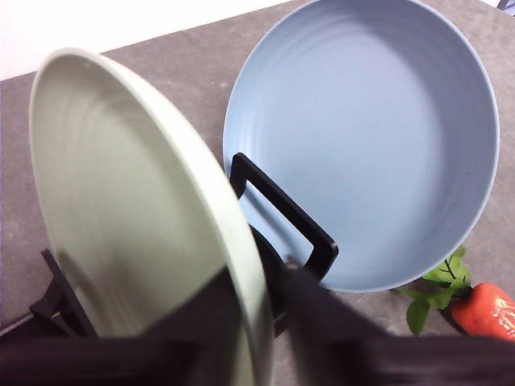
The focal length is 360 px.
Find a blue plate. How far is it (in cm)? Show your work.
Position in the image: (370, 145)
Opposite edges: (276, 25), (462, 240)
Size in the image = sqrt((462 - 276)^2 + (240 - 25)^2) = 284 px
True size: about 20.1 cm
Distance from the camera = focal length * true size / size in the image = 360 * 20.1 / 284 = 25.5 cm
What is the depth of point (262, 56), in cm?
29.4
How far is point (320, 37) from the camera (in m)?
0.274
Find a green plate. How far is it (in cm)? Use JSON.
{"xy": [129, 218], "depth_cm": 18.3}
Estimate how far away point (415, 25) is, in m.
0.222
